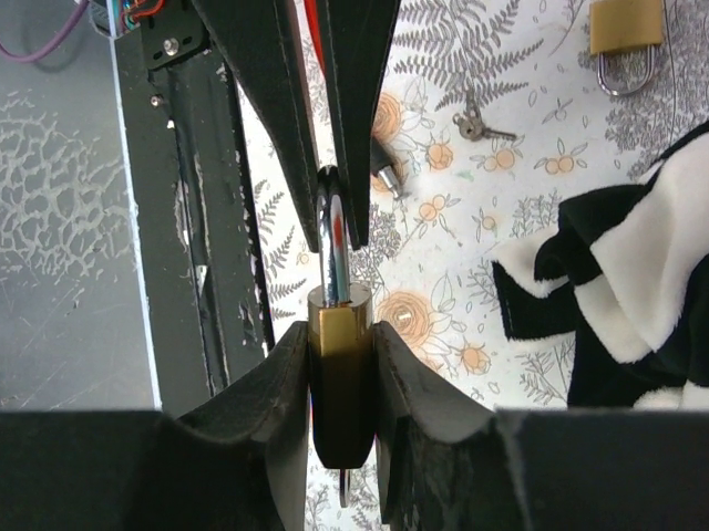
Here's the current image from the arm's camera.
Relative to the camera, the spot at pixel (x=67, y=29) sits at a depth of 46.9 centimeters.
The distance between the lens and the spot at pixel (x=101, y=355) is 45.3 centimeters.
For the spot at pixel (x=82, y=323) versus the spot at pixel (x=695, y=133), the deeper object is the spot at pixel (x=82, y=323).
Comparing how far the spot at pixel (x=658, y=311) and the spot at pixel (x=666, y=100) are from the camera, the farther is the spot at pixel (x=666, y=100).
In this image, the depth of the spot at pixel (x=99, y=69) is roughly 46.7 centimeters.
